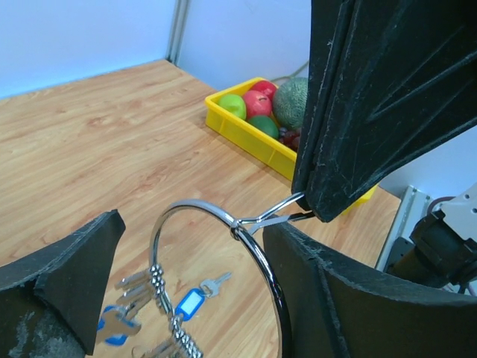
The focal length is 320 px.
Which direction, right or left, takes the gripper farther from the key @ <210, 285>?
Left.

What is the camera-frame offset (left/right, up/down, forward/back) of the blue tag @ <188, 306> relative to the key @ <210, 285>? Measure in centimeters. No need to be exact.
Left by 3 cm; down by 2 cm; back by 3 cm.

